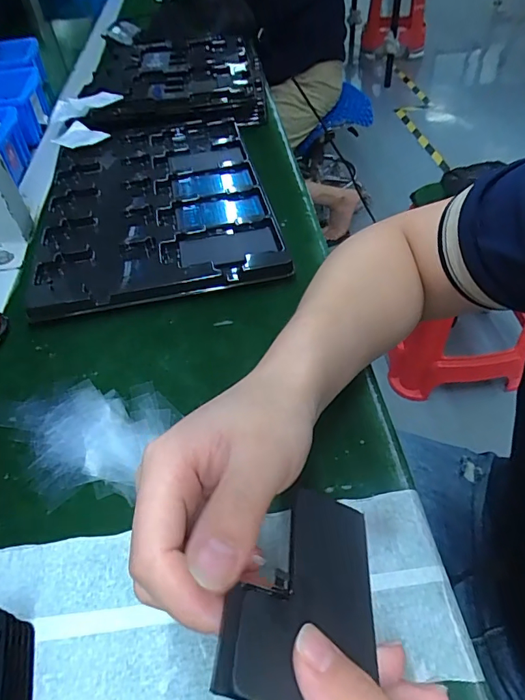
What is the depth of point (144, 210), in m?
0.47
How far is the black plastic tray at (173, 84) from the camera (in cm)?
69.1
